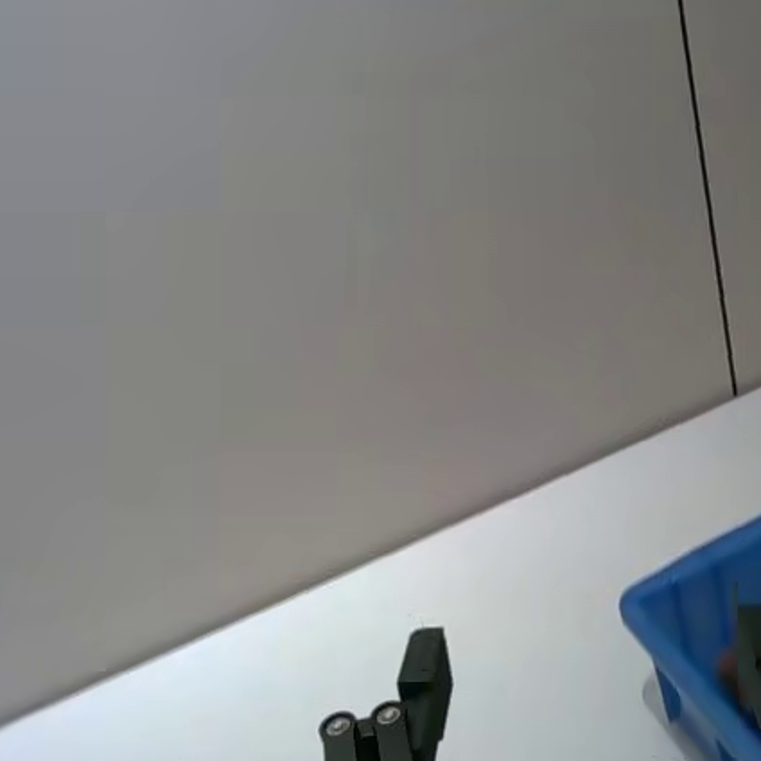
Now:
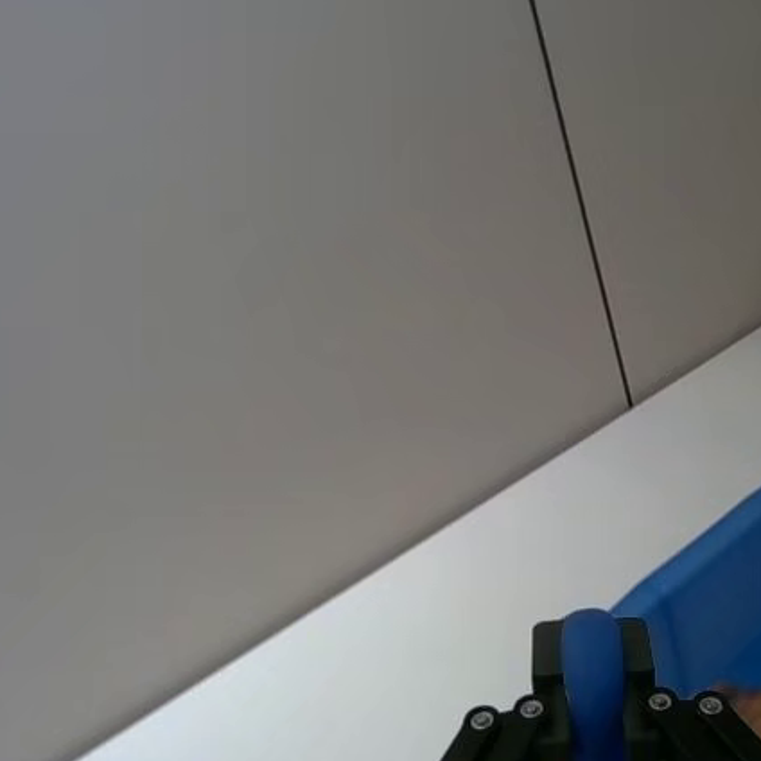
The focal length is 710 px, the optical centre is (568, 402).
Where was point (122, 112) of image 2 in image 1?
[324, 107]
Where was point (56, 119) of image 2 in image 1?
[276, 112]
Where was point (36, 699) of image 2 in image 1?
[217, 566]
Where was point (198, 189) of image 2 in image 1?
[375, 172]
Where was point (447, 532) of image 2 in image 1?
[550, 486]
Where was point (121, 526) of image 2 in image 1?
[289, 441]
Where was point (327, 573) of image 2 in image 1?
[444, 506]
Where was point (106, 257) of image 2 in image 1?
[300, 224]
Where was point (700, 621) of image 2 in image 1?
[747, 591]
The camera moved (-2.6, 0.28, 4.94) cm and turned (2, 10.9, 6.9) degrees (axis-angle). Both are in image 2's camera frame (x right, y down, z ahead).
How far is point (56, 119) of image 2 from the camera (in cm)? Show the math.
In image 1: (276, 112)
Lens distortion: small
With the camera's turn undone = (276, 112) rotated by (-2, -10.9, -6.9) degrees = (72, 160)
Disparity in y = 160 − 119 = 41 px
Pixels from centre = 160 − 402 = -242 px
Depth = (focal length × move down − pixels from centre × move ahead) ÷ disparity = (710 × 0.28 − (-242) × 4.94) ÷ 41 = (198.8 − (-1195.48)) ÷ 41 = 1394.28 ÷ 41 = 34.0 cm
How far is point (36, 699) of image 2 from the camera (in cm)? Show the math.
In image 1: (217, 566)
Lens distortion: small
With the camera's turn undone = (217, 566) rotated by (-2, -10.9, -6.9) degrees = (53, 670)
Disparity in y = 670 − 699 = -29 px
Pixels from centre = 670 − 402 = 268 px
Depth = (focal length × move down − pixels from centre × move ahead) ÷ disparity = (710 × 0.28 − 268 × 4.94) ÷ (-29) = (198.8 − 1323.92) ÷ (-29) = -1125.12 ÷ (-29) = 38.8 cm
